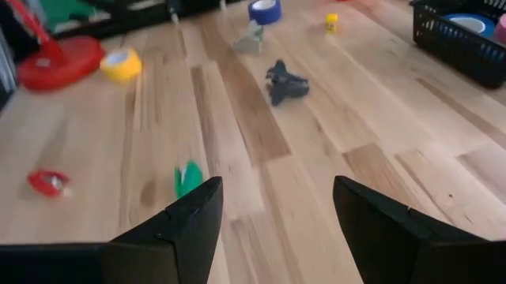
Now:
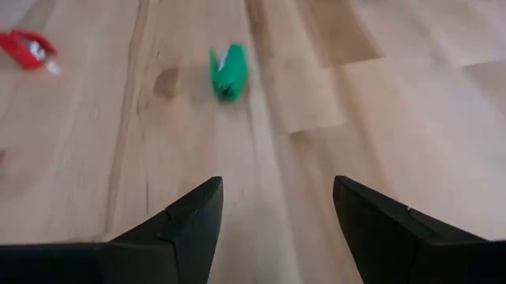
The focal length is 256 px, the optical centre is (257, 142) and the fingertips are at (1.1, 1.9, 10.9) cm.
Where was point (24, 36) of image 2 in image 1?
[46, 174]
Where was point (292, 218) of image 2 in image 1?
out of view
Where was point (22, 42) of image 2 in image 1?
[46, 178]
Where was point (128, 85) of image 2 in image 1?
[122, 199]
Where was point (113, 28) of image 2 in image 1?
[108, 153]
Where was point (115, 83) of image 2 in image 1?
[113, 198]
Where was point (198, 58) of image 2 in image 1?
[168, 172]
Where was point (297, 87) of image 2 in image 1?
[235, 185]
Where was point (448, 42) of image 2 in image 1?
[333, 135]
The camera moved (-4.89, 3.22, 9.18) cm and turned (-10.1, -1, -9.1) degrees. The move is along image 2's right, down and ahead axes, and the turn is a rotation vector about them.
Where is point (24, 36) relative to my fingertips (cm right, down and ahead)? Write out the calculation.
Same point in image 1: (46, 174)
Lens distortion: small
With the camera's turn undone = (46, 174) rotated by (10.1, 1, 9.1) degrees = (54, 96)
Parallax in y = 96 - 36 = 60 px
Pixels from centre = 96 - 142 = -46 px
Depth = (focal length · move down - pixels from centre · move ahead) / parallax = (256 · 3.22 - (-46) · 9.18) / 60 = (824.32 - (-422.28)) / 60 = 1246.6 / 60 = 20.8 cm
Right of the camera ≈ -19.2 cm
Down from the camera ≈ -8.7 cm
From the fingertips = (right, down, depth) - fingertips = (-19.2, -8.7, 20.8) - (1.1, 1.9, 10.9) = (-20.3, -10.6, 9.9) cm
Between the fingers? no
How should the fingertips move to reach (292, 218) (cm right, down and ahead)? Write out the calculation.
Same point in image 1: out of view, so can't triangulate
Estimated depth ≈ 12.9 cm
Right of the camera = (x - centre x) · depth / focal length = (292 - 257) · 12.9 / 256 = 1.8 cm
Down from the camera = (y - centre y) · depth / focal length = (218 - 142) · 12.9 / 256 = 3.8 cm
From the fingertips = (right, down, depth) - fingertips = (1.8, 3.8, 12.9) - (1.1, 1.9, 10.9) = (0.7, 1.9, 2.0) cm
Between the fingers? no
